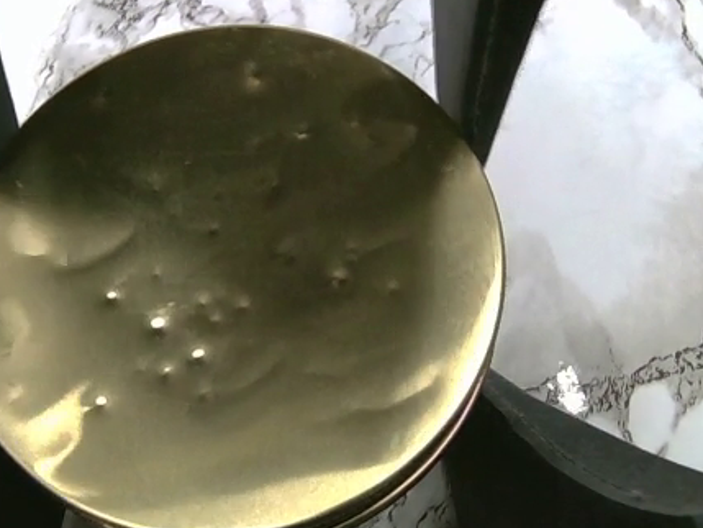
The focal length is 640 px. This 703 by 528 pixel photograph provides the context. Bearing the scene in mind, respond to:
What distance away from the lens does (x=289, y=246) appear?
0.302 feet

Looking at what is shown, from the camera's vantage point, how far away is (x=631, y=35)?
21.1 cm

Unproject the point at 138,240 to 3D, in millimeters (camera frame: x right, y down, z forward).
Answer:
(-31, -4, 92)

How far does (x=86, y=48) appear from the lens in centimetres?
21.3

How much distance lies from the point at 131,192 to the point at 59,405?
33 mm

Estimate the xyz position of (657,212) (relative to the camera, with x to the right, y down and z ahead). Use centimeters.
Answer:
(8.1, -1.4, 17.8)

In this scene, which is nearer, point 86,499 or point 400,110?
point 86,499

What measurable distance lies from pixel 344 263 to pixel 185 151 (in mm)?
31

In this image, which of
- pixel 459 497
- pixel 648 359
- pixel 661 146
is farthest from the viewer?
pixel 661 146

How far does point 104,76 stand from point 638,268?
0.443 feet

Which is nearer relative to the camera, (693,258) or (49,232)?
(49,232)

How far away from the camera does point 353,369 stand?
0.09 meters

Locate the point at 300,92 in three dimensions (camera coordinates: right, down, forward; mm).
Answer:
(-8, -27, 103)

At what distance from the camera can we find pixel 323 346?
0.09 metres

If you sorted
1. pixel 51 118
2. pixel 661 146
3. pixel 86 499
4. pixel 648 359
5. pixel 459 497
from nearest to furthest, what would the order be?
pixel 86 499 → pixel 51 118 → pixel 459 497 → pixel 648 359 → pixel 661 146

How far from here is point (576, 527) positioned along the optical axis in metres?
0.08

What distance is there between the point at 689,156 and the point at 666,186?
0.043ft

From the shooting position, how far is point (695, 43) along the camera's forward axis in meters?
0.21

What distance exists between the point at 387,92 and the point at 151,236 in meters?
0.04

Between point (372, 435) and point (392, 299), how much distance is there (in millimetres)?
19

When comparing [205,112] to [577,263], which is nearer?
[205,112]

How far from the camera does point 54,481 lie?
7.8 centimetres

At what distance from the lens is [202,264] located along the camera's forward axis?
0.09 meters
